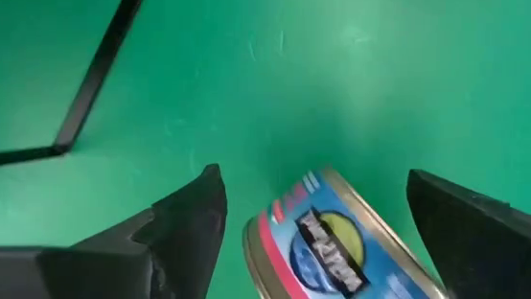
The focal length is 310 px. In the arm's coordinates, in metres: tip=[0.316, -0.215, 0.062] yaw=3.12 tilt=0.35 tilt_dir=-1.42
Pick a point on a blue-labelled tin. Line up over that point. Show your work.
Blue-labelled tin: at (330, 242)
Where the gripper would land: (319, 181)
Offset right in the image ≈ 0.003 m
Offset up in the image ≈ -0.017 m
Image right, in the arm's axes = (cos(yaw), sin(yaw)) = (cos(3.12), sin(3.12)) = (-1.000, 0.022)
Image up, in the arm's axes = (-sin(yaw), cos(yaw)) = (-0.022, -1.000)
Move = offset right × image right + offset up × image up = 0.003 × (-1.000, 0.022) + (-0.017) × (-0.022, -1.000) = (-0.003, 0.017) m
Target = tip + move = (0.316, -0.215) + (-0.003, 0.017) = (0.313, -0.198) m
Length of the move = √((-0.003)² + 0.017²) = 0.017 m
Lined up before moving (within 0.02 m)? 0.017 < 0.02, so yes
